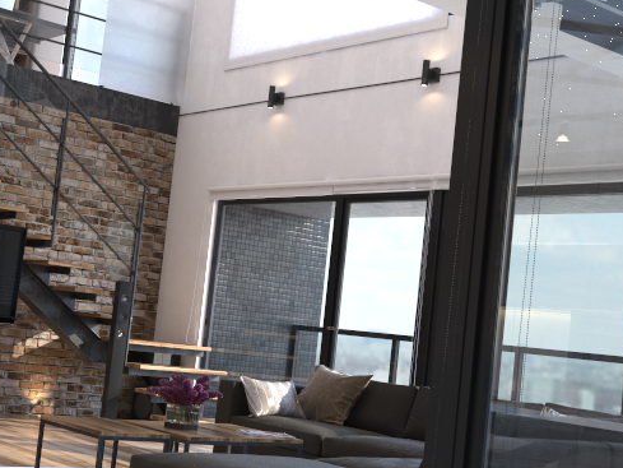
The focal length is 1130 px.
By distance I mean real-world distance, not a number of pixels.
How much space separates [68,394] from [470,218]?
7.37 m

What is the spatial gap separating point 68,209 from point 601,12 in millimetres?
6412

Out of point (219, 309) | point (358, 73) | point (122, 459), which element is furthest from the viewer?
point (219, 309)

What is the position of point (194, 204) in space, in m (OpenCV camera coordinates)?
(-1.06, -0.27, 10.21)

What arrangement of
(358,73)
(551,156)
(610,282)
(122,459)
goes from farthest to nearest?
(358,73), (122,459), (551,156), (610,282)

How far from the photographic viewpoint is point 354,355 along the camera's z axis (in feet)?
28.0

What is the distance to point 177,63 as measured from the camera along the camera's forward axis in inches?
414

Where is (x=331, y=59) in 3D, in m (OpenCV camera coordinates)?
(0.16, -1.39, 9.07)

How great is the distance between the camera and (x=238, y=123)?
9.88 m

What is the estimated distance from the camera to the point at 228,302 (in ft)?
32.0

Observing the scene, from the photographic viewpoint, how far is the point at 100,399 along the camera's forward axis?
32.9ft

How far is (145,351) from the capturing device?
9386 millimetres

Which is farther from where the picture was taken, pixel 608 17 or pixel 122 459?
pixel 122 459

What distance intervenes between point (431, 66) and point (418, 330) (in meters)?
1.90

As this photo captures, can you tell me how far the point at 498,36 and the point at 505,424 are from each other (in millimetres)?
1018

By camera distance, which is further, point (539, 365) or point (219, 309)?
point (219, 309)

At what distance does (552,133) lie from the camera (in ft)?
9.64

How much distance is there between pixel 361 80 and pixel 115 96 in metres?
2.54

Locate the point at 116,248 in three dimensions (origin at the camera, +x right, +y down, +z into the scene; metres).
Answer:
(-1.57, 0.11, 9.02)

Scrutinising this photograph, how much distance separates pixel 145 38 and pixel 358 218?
2.96 meters

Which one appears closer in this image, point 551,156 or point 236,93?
point 551,156

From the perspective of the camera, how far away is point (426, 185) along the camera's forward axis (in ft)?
26.6

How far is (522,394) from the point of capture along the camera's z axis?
289 cm
